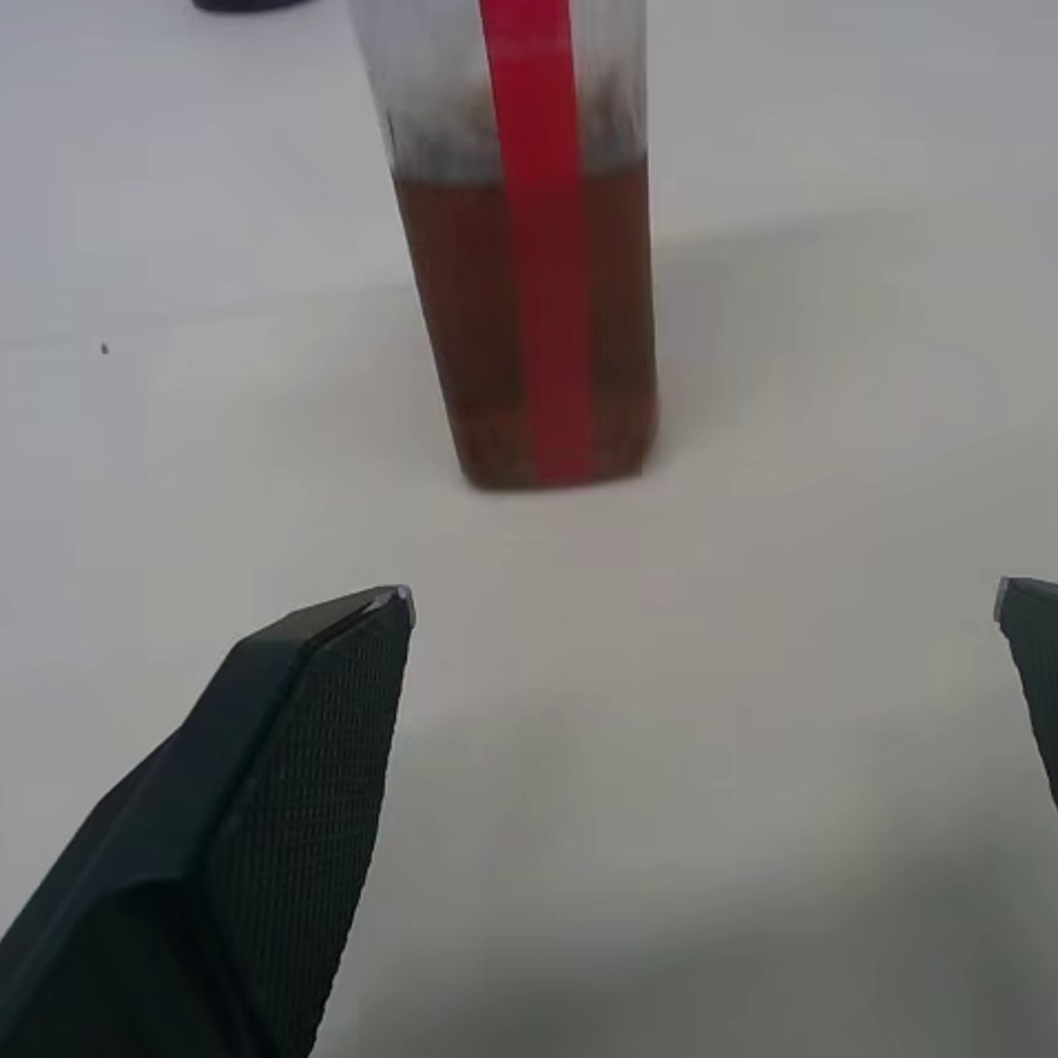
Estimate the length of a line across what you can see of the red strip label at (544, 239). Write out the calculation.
Actual span ≈ 1.3 cm
Edges: (511, 243), (586, 235)
Span in pixels = √((586 - 511)² + (243 - 235)²) = 75 px
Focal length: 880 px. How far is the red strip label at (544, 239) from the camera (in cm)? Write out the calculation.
Distance = focal length · actual span / span in pixels = 880 · 1.3 / 75 = 15.3 cm
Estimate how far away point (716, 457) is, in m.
0.197
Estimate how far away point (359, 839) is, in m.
0.083
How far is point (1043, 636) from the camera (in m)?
0.093
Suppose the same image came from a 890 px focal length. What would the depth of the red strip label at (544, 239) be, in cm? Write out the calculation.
Distance = focal length · actual span / span in pixels = 890 · 1.3 / 75 = 15.4 cm
